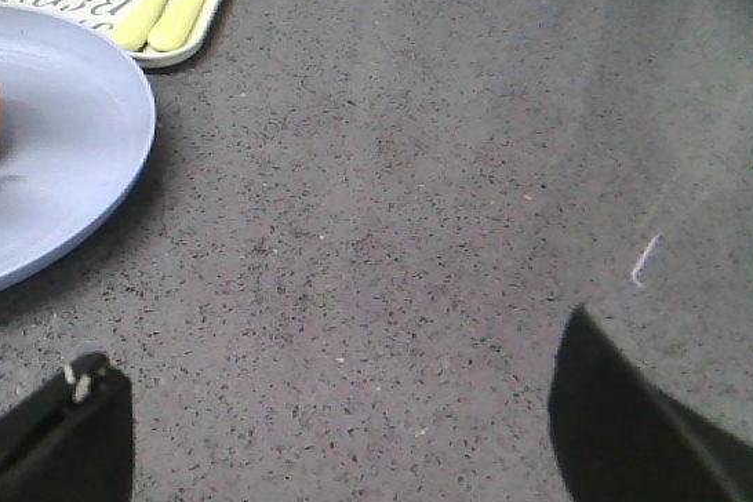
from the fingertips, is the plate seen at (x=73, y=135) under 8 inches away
no
